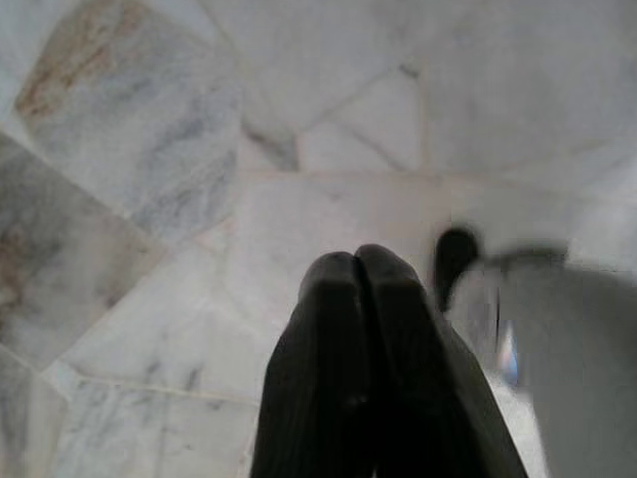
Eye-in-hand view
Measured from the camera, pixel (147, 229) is 0.700m away.
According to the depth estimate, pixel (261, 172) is 0.667m from the camera.
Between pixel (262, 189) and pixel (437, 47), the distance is 0.344m.
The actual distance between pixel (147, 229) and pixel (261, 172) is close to 0.218m.
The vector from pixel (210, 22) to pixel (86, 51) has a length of 0.224m.
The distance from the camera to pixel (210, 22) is 0.667m.
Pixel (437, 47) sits 0.619m from the camera.
